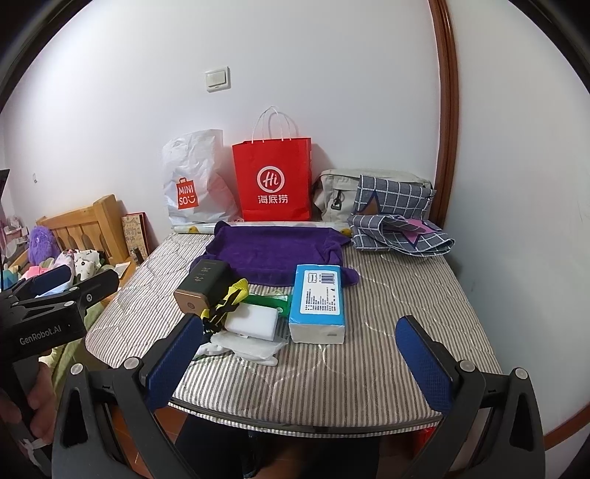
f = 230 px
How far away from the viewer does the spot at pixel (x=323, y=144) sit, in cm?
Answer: About 70.9 cm.
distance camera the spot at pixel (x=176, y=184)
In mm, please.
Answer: About 655 mm.
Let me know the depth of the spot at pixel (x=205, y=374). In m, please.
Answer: About 0.314 m.
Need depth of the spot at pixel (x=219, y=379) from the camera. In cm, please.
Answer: About 30.8 cm.
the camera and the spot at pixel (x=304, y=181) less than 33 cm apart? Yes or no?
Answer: No.
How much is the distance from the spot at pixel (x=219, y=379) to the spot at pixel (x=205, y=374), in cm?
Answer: About 2.7 cm.
